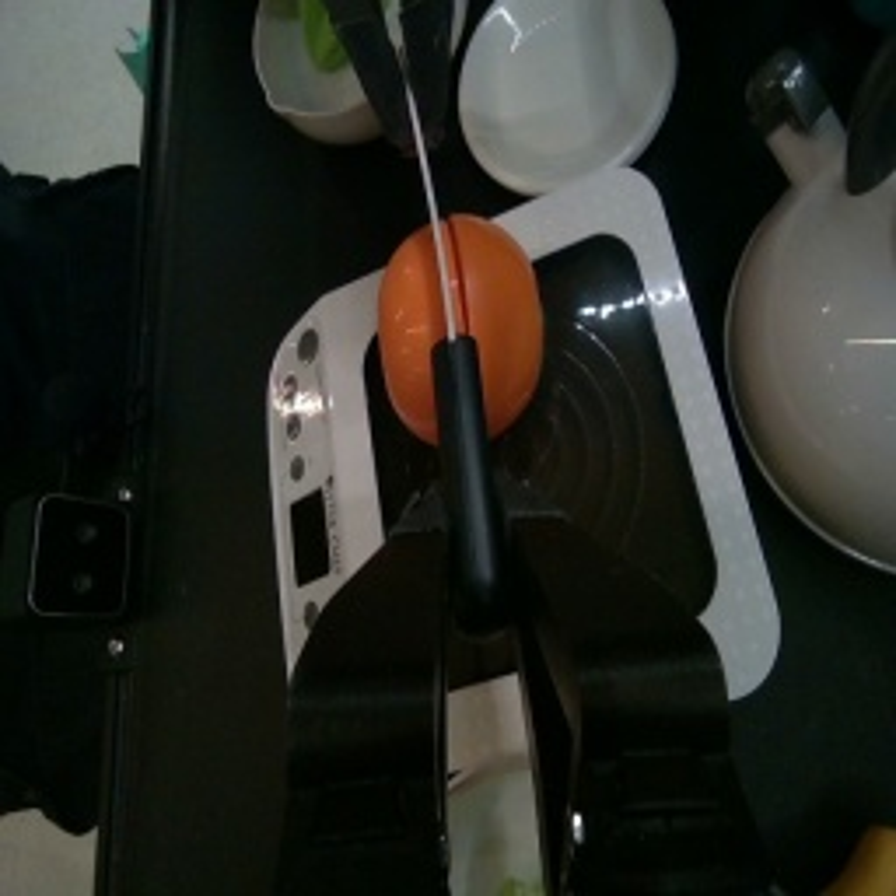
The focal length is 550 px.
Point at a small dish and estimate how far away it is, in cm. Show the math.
Pixel: (551, 96)
Opposite edges: (460, 98), (670, 98)
Size in pixels = 670 − 460 = 210 px
True size ≈ 9.9 cm
Distance from the camera = focal length × true size ÷ size in pixels = 550 × 9.9 ÷ 210 = 25.9 cm
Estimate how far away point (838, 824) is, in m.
0.182
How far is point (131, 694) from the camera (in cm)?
27.4
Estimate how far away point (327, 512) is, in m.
0.226
